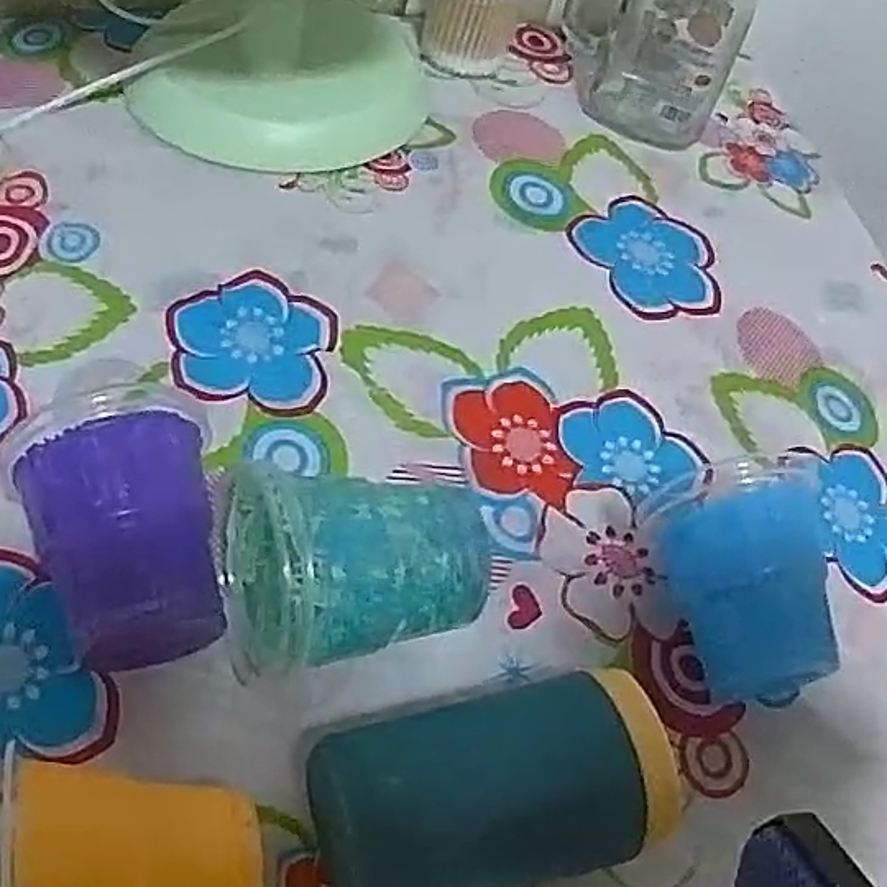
Quick check: is the glittery teal cup at (332,565) narrow enough for fingers that open to 0.1 metres?
(A) No
(B) Yes
Answer:
(B) Yes
Which way, left or right, should the purple cup at (104,477) be dragged across the image to reach the glittery teal cup at (332,565)?
(A) left
(B) right
Answer:
(B) right
